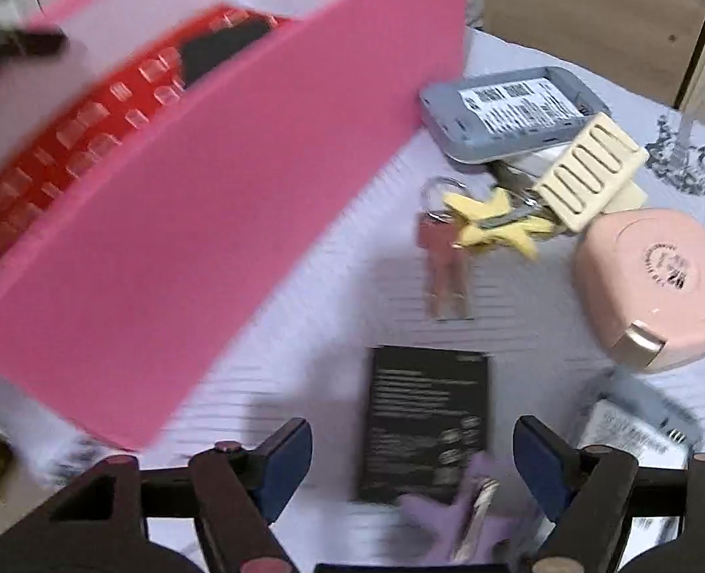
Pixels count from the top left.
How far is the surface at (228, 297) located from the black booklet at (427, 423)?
4 in
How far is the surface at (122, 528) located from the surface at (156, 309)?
4 in
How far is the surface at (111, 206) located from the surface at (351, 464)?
5 in
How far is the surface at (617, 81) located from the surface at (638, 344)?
38 in
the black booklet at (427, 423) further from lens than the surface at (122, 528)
yes
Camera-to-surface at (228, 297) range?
8 in
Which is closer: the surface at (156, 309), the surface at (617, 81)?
the surface at (156, 309)
